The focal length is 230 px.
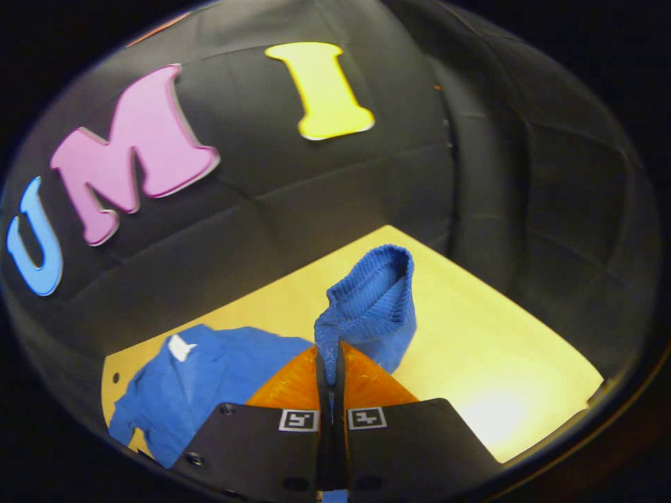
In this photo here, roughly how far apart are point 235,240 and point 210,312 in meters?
0.242

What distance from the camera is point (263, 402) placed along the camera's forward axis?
69mm

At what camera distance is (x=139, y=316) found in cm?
40.5

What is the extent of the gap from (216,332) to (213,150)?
420mm

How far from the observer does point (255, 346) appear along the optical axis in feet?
1.177

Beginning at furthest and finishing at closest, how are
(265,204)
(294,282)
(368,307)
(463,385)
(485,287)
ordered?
(294,282) > (265,204) > (485,287) > (463,385) > (368,307)

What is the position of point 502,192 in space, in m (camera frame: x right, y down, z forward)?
(0.517, -0.209, 0.523)

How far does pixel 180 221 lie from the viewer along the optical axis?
35.9 centimetres

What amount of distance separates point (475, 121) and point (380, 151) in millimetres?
349

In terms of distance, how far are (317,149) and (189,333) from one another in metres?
0.552

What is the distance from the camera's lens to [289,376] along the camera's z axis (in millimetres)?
95

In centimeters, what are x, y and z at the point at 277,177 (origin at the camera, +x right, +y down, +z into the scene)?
(-11.2, -16.6, 40.4)

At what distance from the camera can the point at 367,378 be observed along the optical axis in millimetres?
92

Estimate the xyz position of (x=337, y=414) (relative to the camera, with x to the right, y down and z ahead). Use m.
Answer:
(0.002, 0.072, 0.065)

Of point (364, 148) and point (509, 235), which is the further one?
point (509, 235)

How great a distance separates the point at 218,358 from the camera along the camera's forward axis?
0.346 m

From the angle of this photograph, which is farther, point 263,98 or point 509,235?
point 509,235

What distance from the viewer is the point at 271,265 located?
514 millimetres

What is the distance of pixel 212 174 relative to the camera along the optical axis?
1.124 feet

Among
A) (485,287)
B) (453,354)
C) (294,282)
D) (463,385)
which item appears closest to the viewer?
(463,385)

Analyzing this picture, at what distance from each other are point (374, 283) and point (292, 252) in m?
0.372

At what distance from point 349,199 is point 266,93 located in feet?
1.063

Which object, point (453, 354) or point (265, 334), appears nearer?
point (453, 354)
